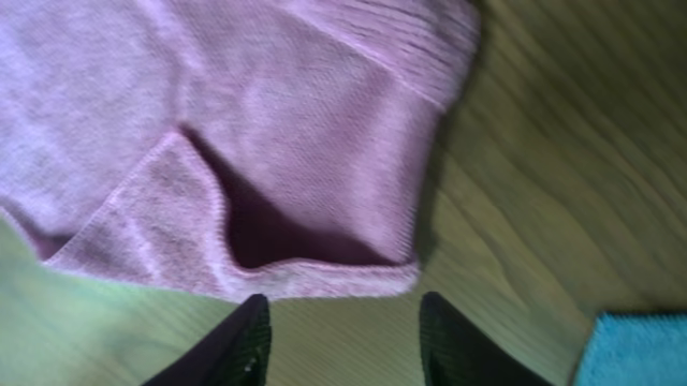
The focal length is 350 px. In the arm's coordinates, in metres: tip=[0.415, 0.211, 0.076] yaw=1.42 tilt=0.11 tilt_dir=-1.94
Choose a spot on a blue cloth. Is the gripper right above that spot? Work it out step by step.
Blue cloth: pixel (636, 354)
Where the gripper would land: (357, 205)
Offset right in the image: about 0.152 m
Offset up in the image: about -0.085 m
Image right, in the arm's axes = (cos(yaw), sin(yaw)) = (cos(1.42), sin(1.42)) = (0.150, 0.989)
Image up, in the arm's axes = (-sin(yaw), cos(yaw)) = (-0.989, 0.150)
Move = offset right * image right + offset up * image up = 0.152 * (0.150, 0.989) + (-0.085) * (-0.989, 0.150) = (0.107, 0.138) m
Target = tip + move = (0.415, 0.211) + (0.107, 0.138) = (0.522, 0.349) m
Length of the move = sqrt(0.107^2 + 0.138^2) = 0.175 m
Lined up (within 0.02 m)? 0.175 >= 0.02, so no
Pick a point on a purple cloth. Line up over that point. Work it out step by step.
Purple cloth: pixel (218, 122)
Where the gripper would land: (357, 205)
Offset right in the image: about -0.068 m
Offset up in the image: about 0.034 m
Image right, in the arm's axes = (cos(yaw), sin(yaw)) = (cos(1.42), sin(1.42)) = (0.150, 0.989)
Image up, in the arm's axes = (-sin(yaw), cos(yaw)) = (-0.989, 0.150)
Move = offset right * image right + offset up * image up = -0.068 * (0.150, 0.989) + 0.034 * (-0.989, 0.150) = (-0.044, -0.062) m
Target = tip + move = (0.415, 0.211) + (-0.044, -0.062) = (0.371, 0.149) m
Length of the move = sqrt((-0.044)^2 + (-0.062)^2) = 0.076 m
Already lined up (within 0.02 m)? 0.076 >= 0.02, so no
